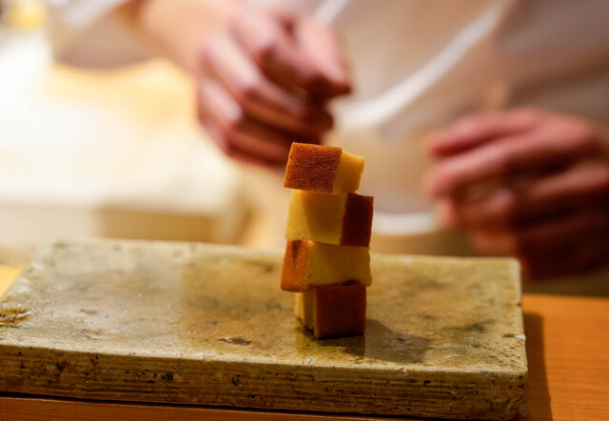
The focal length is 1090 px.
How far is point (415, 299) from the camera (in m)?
0.554
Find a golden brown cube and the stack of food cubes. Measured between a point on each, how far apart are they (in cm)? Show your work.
Golden brown cube: at (330, 218), depth ≈ 50.1 cm
Stack of food cubes: at (326, 240), depth ≈ 50.1 cm
Difference across the image ≈ 1.0 cm
Depth difference = 50.1 - 50.1 = 0.0 cm
Distance = √(difference across the image² + depth difference²) = √(1.0² + 0.0²) = 1.0 cm
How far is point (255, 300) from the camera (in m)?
0.545
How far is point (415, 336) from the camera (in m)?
0.513
